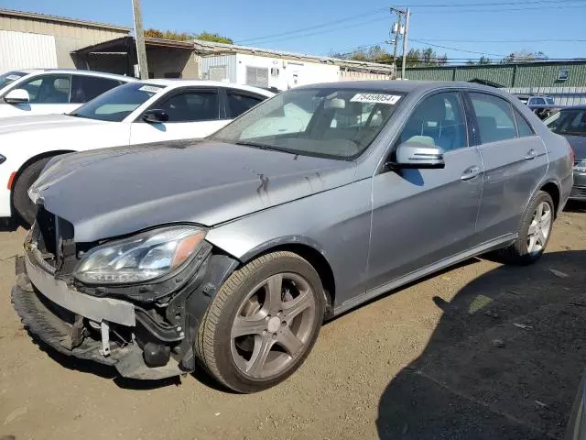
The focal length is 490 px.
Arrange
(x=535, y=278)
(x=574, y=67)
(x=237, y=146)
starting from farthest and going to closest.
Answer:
(x=574, y=67), (x=535, y=278), (x=237, y=146)

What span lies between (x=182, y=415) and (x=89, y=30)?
83.2 feet

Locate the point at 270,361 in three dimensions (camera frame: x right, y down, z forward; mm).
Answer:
(-126, 792, 2727)

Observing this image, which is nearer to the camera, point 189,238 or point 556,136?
point 189,238

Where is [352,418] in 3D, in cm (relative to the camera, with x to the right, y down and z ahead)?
(31, 102, 250)

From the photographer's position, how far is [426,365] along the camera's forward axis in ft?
9.80

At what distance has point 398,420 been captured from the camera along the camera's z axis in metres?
2.48

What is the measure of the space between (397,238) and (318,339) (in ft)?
2.79

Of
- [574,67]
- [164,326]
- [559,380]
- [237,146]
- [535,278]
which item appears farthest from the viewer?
[574,67]

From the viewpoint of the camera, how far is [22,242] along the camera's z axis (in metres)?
4.82

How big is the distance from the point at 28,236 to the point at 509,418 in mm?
2953

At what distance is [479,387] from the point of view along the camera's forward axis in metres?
2.78

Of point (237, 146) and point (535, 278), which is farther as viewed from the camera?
point (535, 278)

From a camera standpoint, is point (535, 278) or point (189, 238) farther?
point (535, 278)

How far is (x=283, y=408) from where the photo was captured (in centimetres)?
256

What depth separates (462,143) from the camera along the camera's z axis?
12.2 feet

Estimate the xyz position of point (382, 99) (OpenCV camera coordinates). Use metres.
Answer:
(0.63, -0.85, 3.43)

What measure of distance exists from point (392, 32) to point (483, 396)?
1722 inches

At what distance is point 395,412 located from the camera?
8.34 feet

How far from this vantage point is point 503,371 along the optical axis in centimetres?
295

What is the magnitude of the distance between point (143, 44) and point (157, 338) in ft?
47.4

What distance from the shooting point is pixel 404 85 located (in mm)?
3594

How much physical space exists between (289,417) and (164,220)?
1.18 m
